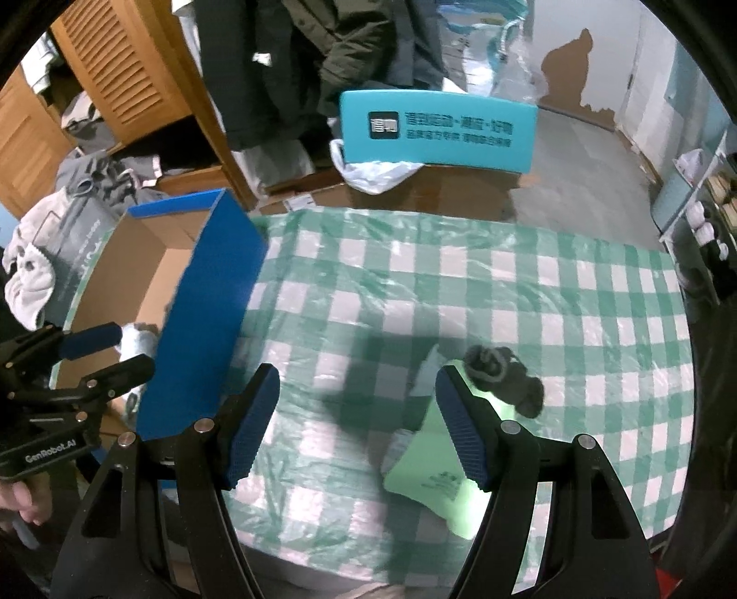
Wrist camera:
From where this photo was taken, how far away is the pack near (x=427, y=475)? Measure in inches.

7.3 inches

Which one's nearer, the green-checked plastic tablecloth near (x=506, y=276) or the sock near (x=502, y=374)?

the sock

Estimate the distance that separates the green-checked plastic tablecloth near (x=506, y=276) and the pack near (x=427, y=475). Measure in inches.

8.7 inches

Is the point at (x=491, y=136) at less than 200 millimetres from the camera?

no

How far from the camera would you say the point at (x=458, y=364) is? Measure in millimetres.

263 millimetres

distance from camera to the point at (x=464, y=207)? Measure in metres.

0.563 metres

